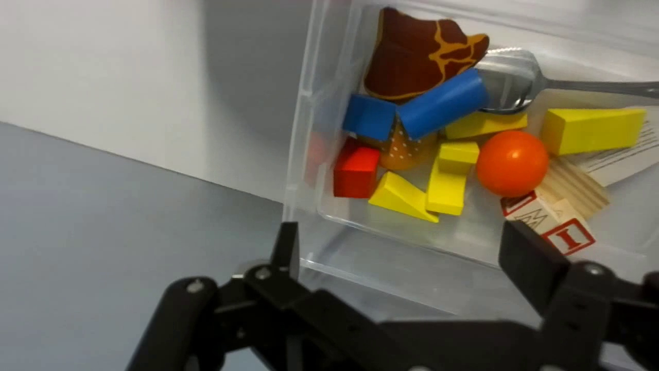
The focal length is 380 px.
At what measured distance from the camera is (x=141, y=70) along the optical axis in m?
0.368

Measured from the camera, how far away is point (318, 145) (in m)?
0.259

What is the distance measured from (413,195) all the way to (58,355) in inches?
11.39

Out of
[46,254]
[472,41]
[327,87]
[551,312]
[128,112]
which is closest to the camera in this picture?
[551,312]

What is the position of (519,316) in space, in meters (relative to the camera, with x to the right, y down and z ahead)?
(0.166, 0.115, 0.337)

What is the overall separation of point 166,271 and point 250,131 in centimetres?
15.1

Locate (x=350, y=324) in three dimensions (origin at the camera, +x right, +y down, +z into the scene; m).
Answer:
(0.004, 0.031, 0.086)

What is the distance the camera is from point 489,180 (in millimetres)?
290

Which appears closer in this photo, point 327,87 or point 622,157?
point 327,87

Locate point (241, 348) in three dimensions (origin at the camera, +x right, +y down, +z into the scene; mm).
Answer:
(-28, 50, 117)

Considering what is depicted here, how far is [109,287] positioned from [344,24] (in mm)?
270

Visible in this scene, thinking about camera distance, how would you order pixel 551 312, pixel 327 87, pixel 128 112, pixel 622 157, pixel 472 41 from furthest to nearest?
pixel 128 112 > pixel 622 157 > pixel 472 41 > pixel 327 87 > pixel 551 312

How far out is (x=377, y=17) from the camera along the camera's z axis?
274mm

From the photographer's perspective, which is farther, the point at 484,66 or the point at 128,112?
the point at 128,112

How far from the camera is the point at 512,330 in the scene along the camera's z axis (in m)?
0.093

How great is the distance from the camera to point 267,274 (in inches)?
4.50

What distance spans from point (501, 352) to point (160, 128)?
39.8 cm

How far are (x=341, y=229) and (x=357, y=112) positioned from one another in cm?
14.9

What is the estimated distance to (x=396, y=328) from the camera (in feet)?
0.302

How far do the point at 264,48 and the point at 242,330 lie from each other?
26.9 centimetres

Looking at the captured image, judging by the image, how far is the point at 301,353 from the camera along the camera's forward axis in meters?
0.099

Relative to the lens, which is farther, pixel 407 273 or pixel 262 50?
pixel 407 273

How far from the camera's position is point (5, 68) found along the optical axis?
408mm
